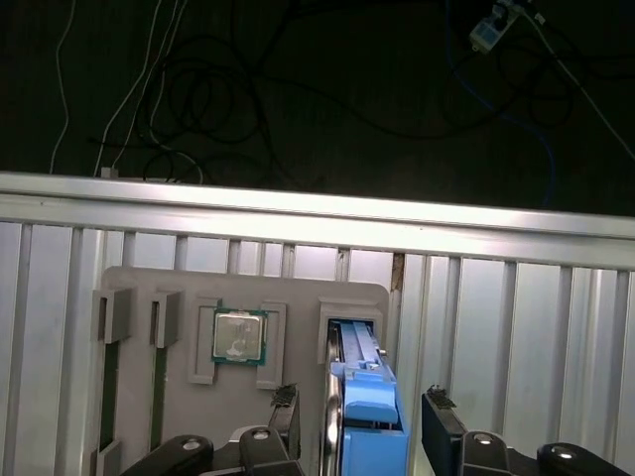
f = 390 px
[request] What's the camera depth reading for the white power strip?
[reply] 1.086 metres
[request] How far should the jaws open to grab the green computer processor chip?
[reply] 0.035 metres
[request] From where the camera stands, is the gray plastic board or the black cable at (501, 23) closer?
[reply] the gray plastic board
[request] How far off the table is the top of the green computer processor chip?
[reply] 0.020 metres
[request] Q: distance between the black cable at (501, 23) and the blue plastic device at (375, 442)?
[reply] 1.269 metres
